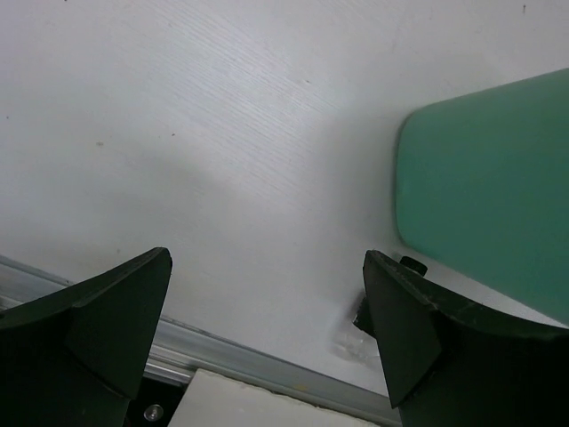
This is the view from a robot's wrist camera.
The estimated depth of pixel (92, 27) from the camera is 12.0 inches.
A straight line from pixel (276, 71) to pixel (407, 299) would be 12.4 inches long.
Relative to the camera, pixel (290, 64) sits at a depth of 14.2 inches.
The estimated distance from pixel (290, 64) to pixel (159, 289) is 11.6 inches.
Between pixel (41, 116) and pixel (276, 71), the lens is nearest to pixel (41, 116).
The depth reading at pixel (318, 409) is 17.5 inches.
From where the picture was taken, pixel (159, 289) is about 5.5 inches away.
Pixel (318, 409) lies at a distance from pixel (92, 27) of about 19.2 inches.
